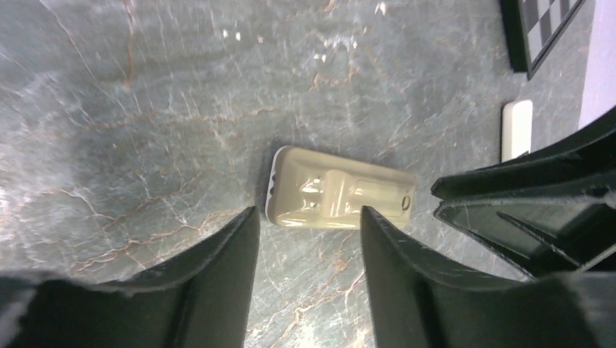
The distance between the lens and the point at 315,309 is 23.3 centimeters.
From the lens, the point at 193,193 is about 16.7 centimeters away.
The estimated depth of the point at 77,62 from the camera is 13.1 centimeters.
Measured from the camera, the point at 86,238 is 14.1 centimeters away.
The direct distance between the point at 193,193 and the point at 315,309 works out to 13.0 centimeters.
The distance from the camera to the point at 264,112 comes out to 18.7 centimeters.
